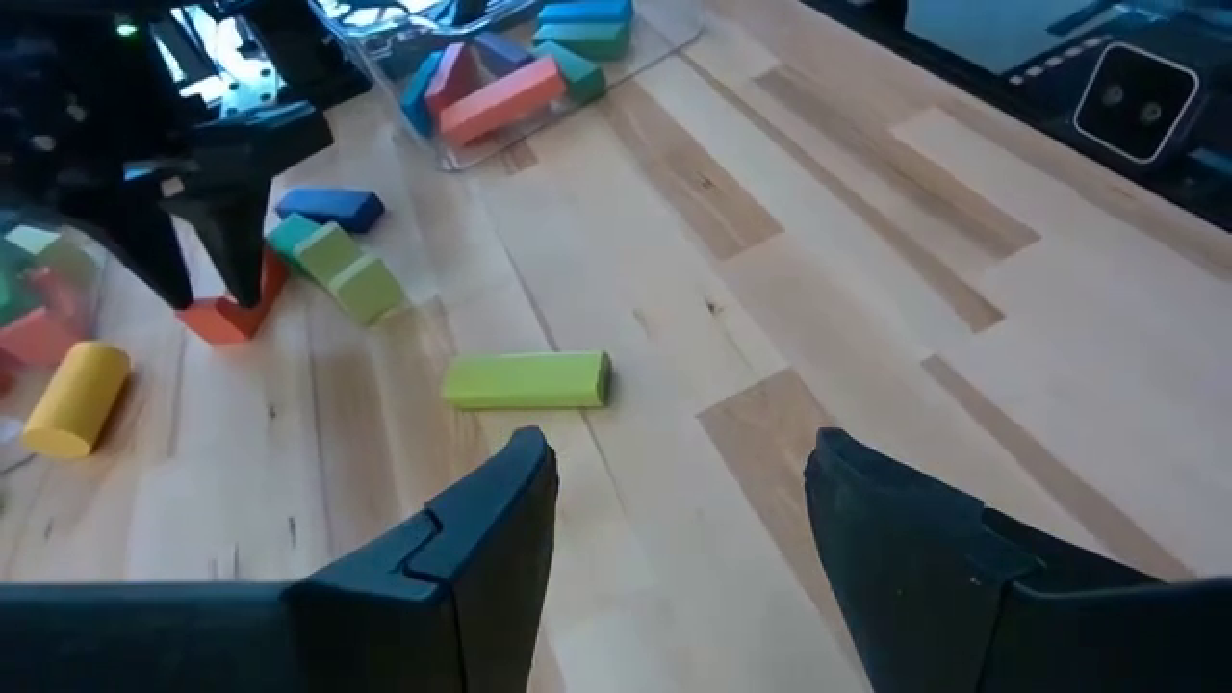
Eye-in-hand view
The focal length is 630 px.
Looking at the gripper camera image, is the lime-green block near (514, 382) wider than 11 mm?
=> Yes.
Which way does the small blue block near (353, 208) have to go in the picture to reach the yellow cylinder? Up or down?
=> Down.
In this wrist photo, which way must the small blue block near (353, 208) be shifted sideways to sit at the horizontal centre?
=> Right.
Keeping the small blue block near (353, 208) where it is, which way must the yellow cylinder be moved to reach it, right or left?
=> Right.
